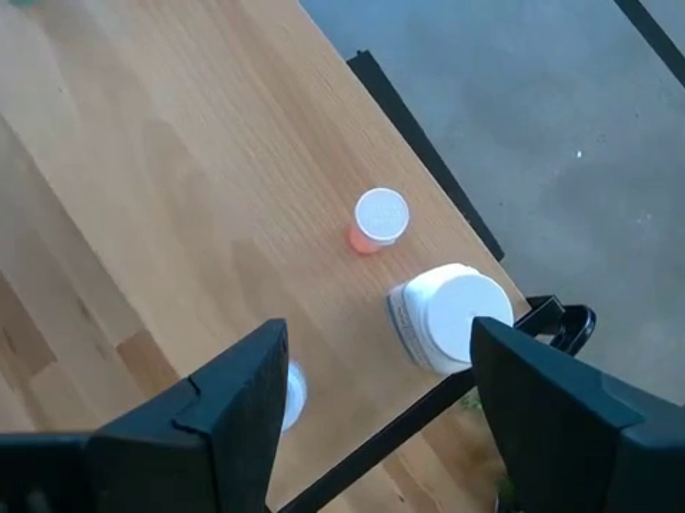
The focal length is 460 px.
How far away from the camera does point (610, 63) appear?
4.666 feet

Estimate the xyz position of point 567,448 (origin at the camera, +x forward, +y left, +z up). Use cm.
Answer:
(7.0, -3.4, -2.9)

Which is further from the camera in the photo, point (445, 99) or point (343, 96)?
point (445, 99)

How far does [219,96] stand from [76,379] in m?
0.281

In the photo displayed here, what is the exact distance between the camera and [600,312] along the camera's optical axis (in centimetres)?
129.4

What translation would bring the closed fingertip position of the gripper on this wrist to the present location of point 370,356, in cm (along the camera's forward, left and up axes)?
(16.8, -0.6, -4.2)

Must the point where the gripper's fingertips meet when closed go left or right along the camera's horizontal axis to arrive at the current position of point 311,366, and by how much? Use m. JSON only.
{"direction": "left", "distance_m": 0.029}

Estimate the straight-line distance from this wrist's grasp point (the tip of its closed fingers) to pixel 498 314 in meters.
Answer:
0.106

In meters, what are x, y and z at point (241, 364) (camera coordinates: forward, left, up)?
(0.079, 0.017, -0.018)

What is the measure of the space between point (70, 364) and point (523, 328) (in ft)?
1.216

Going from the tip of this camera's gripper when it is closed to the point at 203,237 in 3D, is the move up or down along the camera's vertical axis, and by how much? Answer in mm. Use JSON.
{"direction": "up", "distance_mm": 30}

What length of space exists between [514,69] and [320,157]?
1318mm

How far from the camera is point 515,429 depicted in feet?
0.280

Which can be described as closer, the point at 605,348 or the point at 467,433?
the point at 467,433

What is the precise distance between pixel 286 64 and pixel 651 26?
166.2 cm

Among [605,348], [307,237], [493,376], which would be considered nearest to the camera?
[493,376]

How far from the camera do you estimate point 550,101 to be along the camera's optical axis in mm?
1382

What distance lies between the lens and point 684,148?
4.597 feet

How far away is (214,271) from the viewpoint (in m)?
0.277

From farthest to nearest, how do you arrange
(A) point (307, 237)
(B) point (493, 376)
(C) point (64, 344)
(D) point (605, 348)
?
(D) point (605, 348), (C) point (64, 344), (A) point (307, 237), (B) point (493, 376)

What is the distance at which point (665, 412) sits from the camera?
6.3 centimetres

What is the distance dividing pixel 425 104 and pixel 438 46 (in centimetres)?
19.5

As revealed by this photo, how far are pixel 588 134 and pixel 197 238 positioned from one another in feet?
4.665

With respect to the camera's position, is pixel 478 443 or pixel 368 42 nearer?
pixel 478 443

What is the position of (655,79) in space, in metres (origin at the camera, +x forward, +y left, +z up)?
(1.429, -0.981, 0.556)

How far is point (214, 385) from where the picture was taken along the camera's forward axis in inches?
2.78

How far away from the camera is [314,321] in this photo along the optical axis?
27.8cm
